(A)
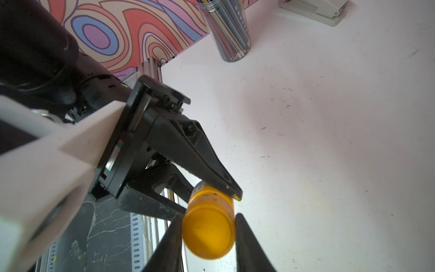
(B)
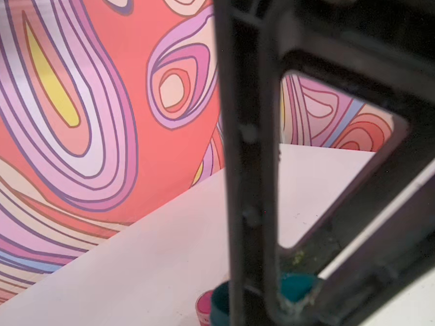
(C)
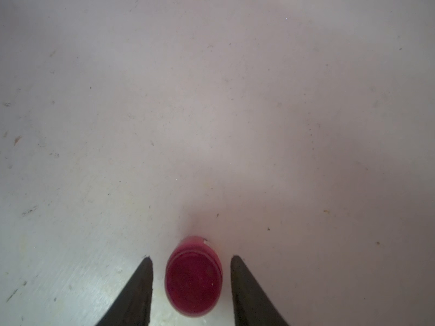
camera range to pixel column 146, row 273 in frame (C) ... 7.9 cm
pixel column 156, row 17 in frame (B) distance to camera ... 62.5 cm
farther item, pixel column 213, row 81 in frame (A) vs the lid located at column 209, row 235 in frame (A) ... Pixel column 213, row 81 in frame (A)
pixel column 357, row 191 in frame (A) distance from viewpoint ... 23.7 cm
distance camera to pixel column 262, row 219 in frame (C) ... 13.4 cm
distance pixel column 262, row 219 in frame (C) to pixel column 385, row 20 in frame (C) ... 19.2 cm
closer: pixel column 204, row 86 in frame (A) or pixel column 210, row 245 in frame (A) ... Pixel column 210, row 245 in frame (A)
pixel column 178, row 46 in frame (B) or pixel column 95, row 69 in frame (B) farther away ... Pixel column 178, row 46 in frame (B)
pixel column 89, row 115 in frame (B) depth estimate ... 55.0 cm
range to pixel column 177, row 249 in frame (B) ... 47.7 cm
